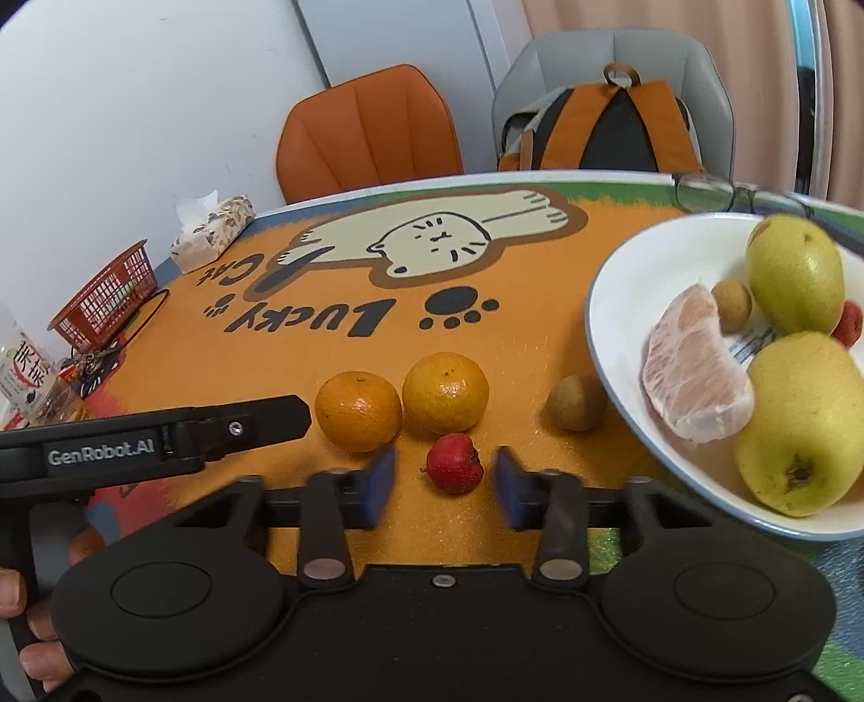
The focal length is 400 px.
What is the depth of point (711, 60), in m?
0.427
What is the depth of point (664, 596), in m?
0.045
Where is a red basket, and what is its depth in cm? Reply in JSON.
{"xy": [106, 296], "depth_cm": 46.9}
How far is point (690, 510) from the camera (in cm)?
7.0
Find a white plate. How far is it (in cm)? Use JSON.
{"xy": [603, 303], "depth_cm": 17.9}
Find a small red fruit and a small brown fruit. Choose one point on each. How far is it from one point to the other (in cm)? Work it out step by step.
Small red fruit: pixel (454, 463), depth ≈ 16.2 cm
Small brown fruit: pixel (576, 401), depth ≈ 16.5 cm
Offset in the image plane ≈ 5.8 cm
Depth offset = 16.5 − 16.2 = 0.3 cm
Straight-line distance = √(offset in the image plane² + depth offset²) = √(5.8² + 0.3²) = 5.8 cm
